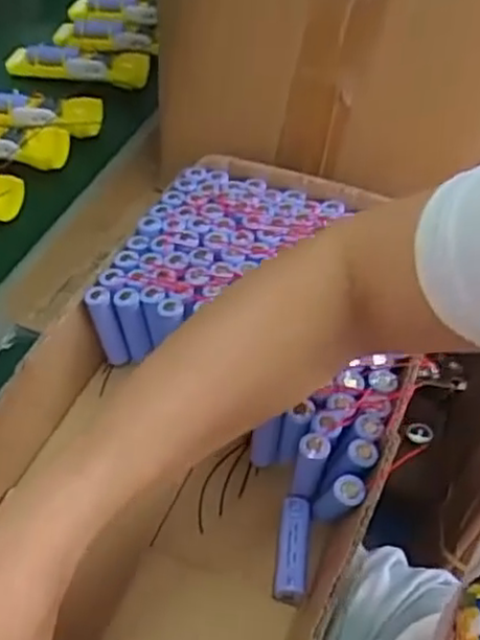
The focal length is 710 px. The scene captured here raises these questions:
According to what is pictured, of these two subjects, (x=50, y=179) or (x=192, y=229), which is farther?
(x=50, y=179)

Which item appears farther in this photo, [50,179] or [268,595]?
[50,179]

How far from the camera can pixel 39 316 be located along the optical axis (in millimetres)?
573

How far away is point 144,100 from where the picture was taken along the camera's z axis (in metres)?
0.828

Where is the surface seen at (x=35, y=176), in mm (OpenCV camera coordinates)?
(-198, -135, 688)

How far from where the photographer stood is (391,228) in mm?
362

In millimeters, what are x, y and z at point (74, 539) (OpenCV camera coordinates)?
(-72, 95, 294)

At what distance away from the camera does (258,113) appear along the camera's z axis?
73.3cm

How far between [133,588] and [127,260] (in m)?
0.234

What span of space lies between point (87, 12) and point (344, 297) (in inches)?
26.09

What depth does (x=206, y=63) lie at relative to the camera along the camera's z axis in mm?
686

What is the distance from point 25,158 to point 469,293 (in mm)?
503

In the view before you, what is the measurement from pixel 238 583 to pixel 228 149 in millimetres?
482

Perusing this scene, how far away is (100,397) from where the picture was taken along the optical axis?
0.510 m

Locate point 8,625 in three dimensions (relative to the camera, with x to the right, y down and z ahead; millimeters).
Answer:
(-97, 129, 276)

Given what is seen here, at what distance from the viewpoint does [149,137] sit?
0.734 meters

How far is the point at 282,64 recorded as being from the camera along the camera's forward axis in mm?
681

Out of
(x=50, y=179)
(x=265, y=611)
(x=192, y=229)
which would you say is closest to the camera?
(x=265, y=611)

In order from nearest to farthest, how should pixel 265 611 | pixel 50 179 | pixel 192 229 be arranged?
pixel 265 611, pixel 192 229, pixel 50 179

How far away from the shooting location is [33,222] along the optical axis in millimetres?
657

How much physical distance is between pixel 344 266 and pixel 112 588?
23.2 cm

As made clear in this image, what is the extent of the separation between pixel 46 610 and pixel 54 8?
3.138 feet
